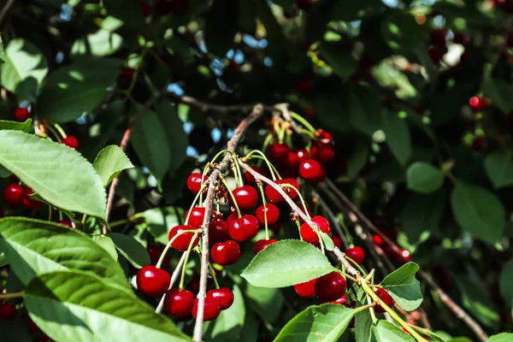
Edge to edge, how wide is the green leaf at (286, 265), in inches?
Around 1.1 in, I'd say.

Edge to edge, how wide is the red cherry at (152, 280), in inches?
Around 0.8 in, I'd say.

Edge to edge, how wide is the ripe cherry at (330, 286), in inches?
Around 0.8 in, I'd say.

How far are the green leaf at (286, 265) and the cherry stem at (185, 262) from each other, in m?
0.060 m or so.

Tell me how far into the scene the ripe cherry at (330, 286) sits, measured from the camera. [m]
Somewhere near 0.482 m.

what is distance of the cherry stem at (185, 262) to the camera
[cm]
Roughly 46.7 cm.

